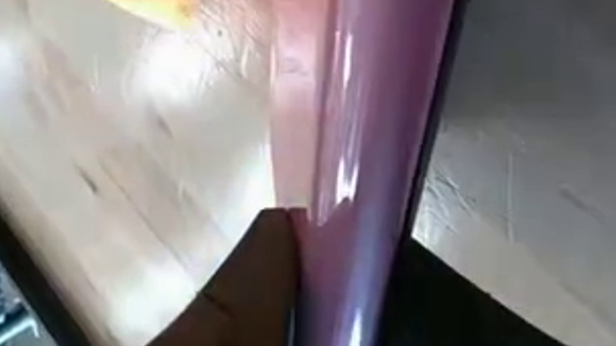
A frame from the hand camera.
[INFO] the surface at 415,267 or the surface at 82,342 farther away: surface at 82,342
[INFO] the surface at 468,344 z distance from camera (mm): 65
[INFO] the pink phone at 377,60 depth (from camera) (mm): 63
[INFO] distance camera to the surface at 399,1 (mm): 60
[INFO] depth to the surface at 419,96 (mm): 66
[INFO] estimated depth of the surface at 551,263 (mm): 104
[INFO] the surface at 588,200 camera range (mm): 92
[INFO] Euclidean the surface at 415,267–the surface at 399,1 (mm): 36
